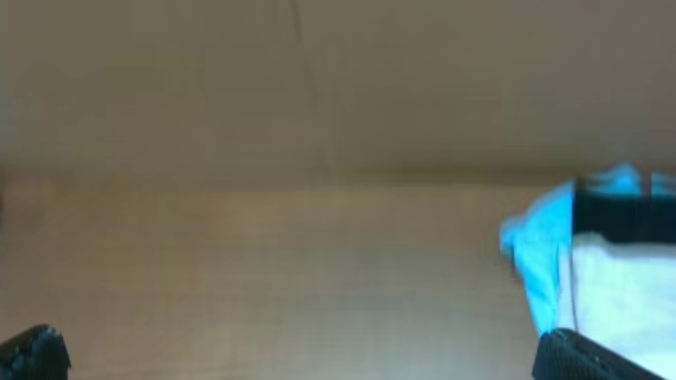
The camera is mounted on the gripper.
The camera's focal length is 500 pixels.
depth check: the point at (124, 200) vs the point at (491, 16), which is farther
point at (124, 200)

Give me the range from the camera to the point at (284, 82). Report lengths in cm. Number only.
51.4

the depth at the point at (611, 311), in cm? Number only.
49.3

